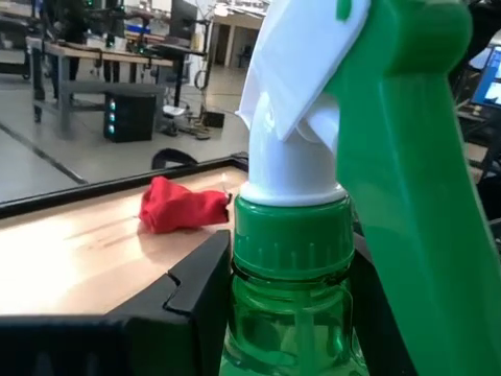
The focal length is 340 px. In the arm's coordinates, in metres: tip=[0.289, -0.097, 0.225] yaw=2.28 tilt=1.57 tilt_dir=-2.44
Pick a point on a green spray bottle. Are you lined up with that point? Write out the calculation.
Green spray bottle: at (312, 273)
Where the gripper would land if it went straight down: below the picture
Gap right in the picture ~ 0.001 m
Gap up in the picture ~ -0.031 m (measured parallel to the ground, though from here the point appears above the landing spot)
Picture right, in the arm's axes = (cos(yaw), sin(yaw)) = (cos(2.28), sin(2.28)) = (-0.651, 0.759)
Picture up, in the arm's axes = (-sin(yaw), cos(yaw)) = (-0.759, -0.651)
Move = gap right * picture right + gap up * picture up = 0.001 * (-0.651, 0.759) + (-0.031) * (-0.759, -0.651) = (0.023, 0.021) m
Goal = tip + move = (0.289, -0.097) + (0.023, 0.021) = (0.312, -0.076) m
Length of the move = sqrt(0.023**2 + 0.021**2) = 0.031 m
Lined up (within 0.02 m)? 0.031 >= 0.02, so no
